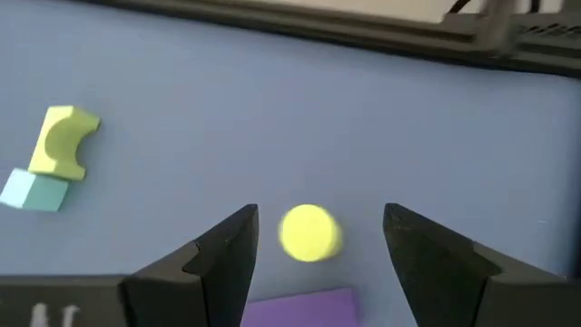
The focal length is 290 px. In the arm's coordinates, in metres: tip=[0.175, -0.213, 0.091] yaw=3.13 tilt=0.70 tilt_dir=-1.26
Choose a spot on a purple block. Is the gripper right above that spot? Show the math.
Purple block: pixel (300, 307)
Where the gripper would land: (344, 233)
Gap right in the picture ≈ -0.029 m
Gap up in the picture ≈ -0.047 m
Picture right, in the arm's axes = (cos(yaw), sin(yaw)) = (cos(3.13), sin(3.13)) = (-1.000, 0.012)
Picture up, in the arm's axes = (-sin(yaw), cos(yaw)) = (-0.012, -1.000)
Move = gap right × picture right + gap up × picture up = -0.029 × (-1.000, 0.012) + (-0.047) × (-0.012, -1.000) = (0.030, 0.047) m
Goal = tip + move = (0.175, -0.213) + (0.030, 0.047) = (0.205, -0.166) m
Length of the move = √(0.030² + 0.047²) = 0.056 m
Lined up (within 0.02 m)? 0.056 ≥ 0.02, so no
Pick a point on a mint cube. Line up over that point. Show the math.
Mint cube: pixel (34, 190)
Where the gripper would land: (344, 233)
Gap right in the picture ≈ -0.255 m
Gap up in the picture ≈ 0.036 m
Picture right, in the arm's axes = (cos(yaw), sin(yaw)) = (cos(3.13), sin(3.13)) = (-1.000, 0.012)
Picture up, in the arm's axes = (-sin(yaw), cos(yaw)) = (-0.012, -1.000)
Move = gap right × picture right + gap up × picture up = -0.255 × (-1.000, 0.012) + 0.036 × (-0.012, -1.000) = (0.255, -0.039) m
Goal = tip + move = (0.175, -0.213) + (0.255, -0.039) = (0.430, -0.252) m
Length of the move = √(0.255² + (-0.039)²) = 0.258 m
Lined up before moving (within 0.02 m)? 0.258 ≥ 0.02, so no
